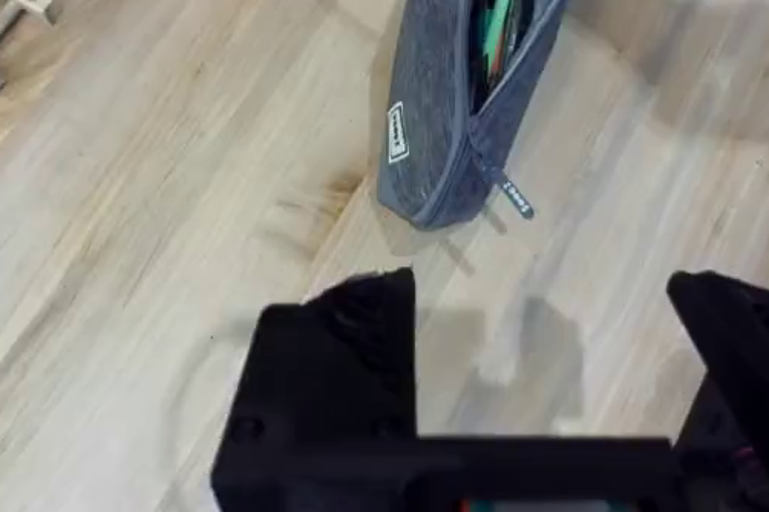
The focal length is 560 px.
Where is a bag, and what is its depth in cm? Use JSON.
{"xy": [452, 98], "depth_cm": 32.9}
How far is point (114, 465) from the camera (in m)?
0.360
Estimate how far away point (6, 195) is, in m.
0.384
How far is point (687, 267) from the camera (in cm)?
41.9
